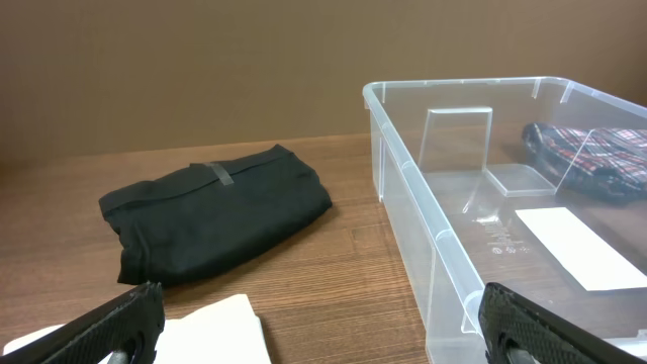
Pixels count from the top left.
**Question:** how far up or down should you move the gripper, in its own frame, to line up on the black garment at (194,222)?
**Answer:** 11.7 centimeters down

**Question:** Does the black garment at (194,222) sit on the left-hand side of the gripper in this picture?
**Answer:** yes

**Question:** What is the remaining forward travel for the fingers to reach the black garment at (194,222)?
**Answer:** 21.9 centimeters

